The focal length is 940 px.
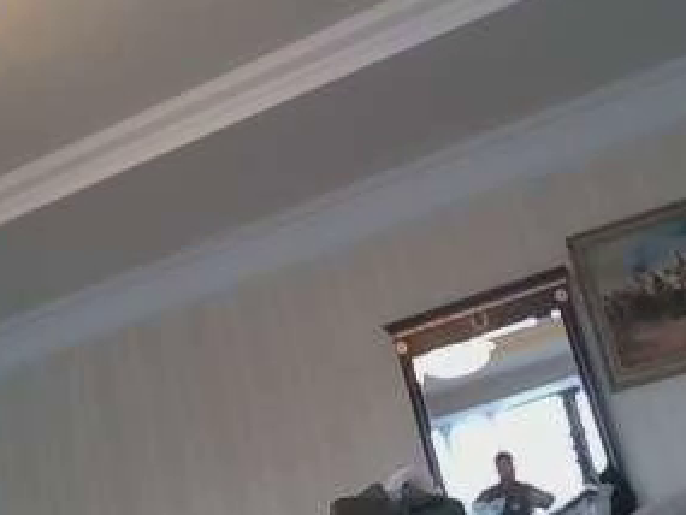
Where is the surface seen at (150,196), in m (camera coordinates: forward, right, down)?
(3.525, -0.716, -0.225)

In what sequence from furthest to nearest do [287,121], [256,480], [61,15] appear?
[256,480]
[287,121]
[61,15]

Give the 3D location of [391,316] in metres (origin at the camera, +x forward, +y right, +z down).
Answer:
(3.860, 0.198, 0.246)

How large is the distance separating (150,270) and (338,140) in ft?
4.278

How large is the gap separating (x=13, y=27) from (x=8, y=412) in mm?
2496

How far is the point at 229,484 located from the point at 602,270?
178.8cm

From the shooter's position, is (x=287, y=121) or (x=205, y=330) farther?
(x=205, y=330)

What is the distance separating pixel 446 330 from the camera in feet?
12.209

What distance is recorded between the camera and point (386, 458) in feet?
12.273

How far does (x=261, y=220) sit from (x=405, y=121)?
90.1cm

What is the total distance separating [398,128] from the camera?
3508mm

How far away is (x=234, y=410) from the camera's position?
405.4 cm

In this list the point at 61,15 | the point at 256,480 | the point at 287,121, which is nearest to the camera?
the point at 61,15

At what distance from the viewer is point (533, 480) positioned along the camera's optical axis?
348.5 cm

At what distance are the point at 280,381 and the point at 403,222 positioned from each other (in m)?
0.850

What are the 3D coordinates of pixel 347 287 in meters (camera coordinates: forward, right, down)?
(3.952, 0.021, 0.130)

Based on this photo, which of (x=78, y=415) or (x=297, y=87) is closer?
(x=297, y=87)

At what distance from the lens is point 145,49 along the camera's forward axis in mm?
2837

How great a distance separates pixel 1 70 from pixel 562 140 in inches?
82.36

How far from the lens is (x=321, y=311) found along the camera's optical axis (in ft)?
13.065

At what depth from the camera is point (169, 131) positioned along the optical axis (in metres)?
3.192

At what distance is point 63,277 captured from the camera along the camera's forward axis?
4.133 meters
